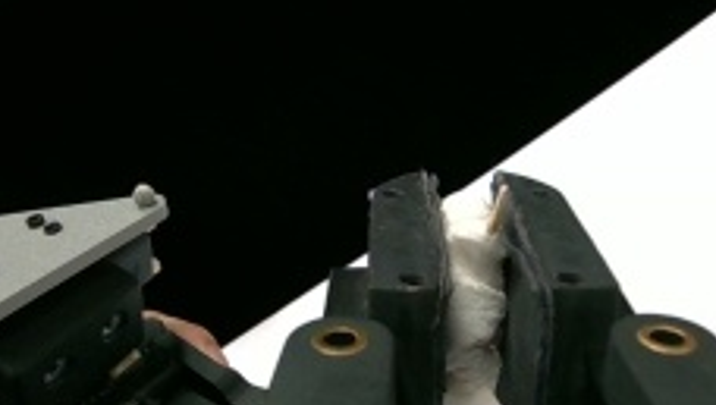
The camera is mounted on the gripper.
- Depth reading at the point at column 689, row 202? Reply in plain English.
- The image puts the point at column 689, row 202 at a depth of 347mm.
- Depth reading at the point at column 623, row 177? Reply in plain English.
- The image puts the point at column 623, row 177 at a depth of 403mm.
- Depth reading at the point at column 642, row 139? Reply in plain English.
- The image puts the point at column 642, row 139 at a depth of 427mm.
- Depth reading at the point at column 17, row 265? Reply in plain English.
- The image puts the point at column 17, row 265 at a depth of 156mm.
